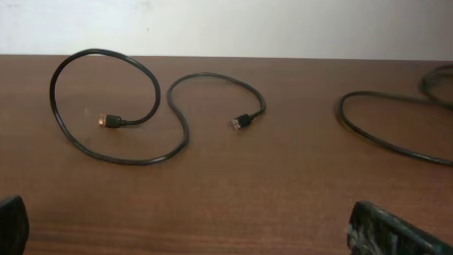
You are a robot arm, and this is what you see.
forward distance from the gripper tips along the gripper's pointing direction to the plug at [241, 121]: 0.304m
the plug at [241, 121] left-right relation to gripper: right
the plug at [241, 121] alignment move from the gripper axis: 0.064m to the right / 0.131m down
